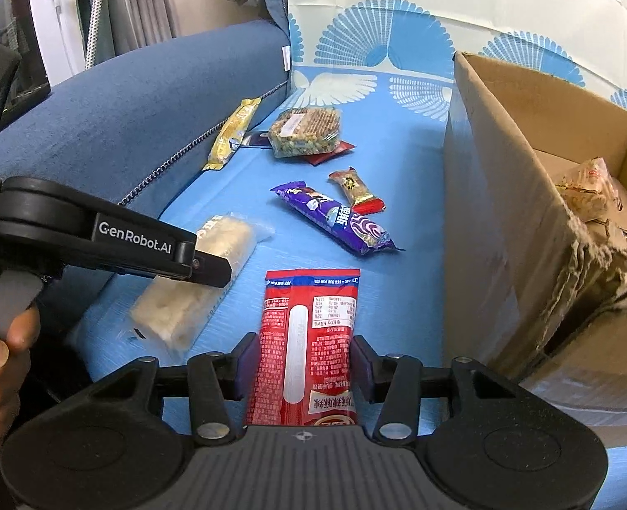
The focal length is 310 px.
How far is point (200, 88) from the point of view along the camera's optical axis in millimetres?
325

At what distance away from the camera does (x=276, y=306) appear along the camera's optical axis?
0.166 meters

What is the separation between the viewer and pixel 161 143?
0.944ft

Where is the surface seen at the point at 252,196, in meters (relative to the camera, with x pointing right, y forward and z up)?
(-0.061, 0.302, 0.058)

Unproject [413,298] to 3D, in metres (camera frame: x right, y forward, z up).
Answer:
(0.069, 0.203, -0.030)

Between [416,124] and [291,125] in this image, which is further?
[416,124]

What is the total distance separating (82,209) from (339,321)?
0.126 metres

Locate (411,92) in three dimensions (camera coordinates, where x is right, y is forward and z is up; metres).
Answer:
(0.185, 0.504, 0.307)

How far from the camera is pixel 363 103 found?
1.602ft

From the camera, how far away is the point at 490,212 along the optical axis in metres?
0.118

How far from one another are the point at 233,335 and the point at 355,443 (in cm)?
15.0

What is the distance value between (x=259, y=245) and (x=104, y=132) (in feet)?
0.594

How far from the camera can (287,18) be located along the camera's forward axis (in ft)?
1.600

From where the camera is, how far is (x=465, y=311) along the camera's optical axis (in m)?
0.140

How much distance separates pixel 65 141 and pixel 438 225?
0.330m

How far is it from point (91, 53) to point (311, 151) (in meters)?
0.635

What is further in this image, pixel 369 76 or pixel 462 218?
pixel 369 76

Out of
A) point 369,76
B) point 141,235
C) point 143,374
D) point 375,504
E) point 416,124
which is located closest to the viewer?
point 375,504

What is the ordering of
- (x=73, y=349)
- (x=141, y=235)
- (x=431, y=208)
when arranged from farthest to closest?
(x=431, y=208), (x=73, y=349), (x=141, y=235)

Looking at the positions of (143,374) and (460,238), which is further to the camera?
(460,238)

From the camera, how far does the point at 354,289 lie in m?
0.173

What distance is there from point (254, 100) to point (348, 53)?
27.2 centimetres

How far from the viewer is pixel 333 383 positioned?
13.2cm
